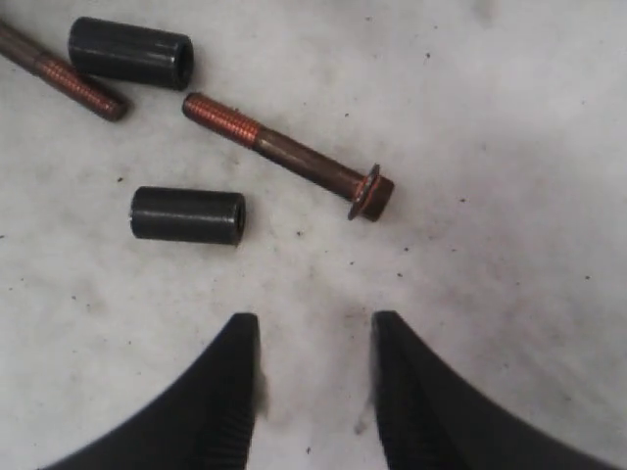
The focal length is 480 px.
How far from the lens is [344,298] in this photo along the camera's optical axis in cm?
17.2

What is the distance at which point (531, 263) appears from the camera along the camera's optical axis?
0.169m

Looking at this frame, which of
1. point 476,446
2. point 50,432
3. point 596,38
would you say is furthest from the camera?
point 50,432

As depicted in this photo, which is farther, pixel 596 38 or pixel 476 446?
pixel 596 38

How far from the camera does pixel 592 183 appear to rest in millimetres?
165

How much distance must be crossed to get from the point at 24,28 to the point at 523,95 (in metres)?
0.171

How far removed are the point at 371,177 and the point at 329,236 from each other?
28mm

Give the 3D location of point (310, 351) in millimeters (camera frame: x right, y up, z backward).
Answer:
(-1, -50, -175)

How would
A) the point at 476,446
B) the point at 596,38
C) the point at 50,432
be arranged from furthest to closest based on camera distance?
1. the point at 50,432
2. the point at 596,38
3. the point at 476,446

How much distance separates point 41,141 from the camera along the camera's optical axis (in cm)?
16.8

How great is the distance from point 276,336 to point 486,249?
81 mm

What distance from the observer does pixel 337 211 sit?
16.9 cm

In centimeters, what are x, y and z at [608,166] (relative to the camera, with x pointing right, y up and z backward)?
(10.0, 1.6, -16.5)

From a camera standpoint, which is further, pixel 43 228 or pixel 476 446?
pixel 43 228

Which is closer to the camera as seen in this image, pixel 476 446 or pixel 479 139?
pixel 476 446

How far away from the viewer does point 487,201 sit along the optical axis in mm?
167

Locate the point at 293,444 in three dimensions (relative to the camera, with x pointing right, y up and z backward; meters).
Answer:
(-0.008, -0.085, -0.179)

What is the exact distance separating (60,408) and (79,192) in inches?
3.21

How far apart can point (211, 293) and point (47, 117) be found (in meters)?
0.083

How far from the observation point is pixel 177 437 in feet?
0.219

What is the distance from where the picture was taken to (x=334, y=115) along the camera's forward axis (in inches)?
6.49

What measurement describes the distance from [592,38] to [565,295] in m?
0.087

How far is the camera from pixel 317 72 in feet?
0.536
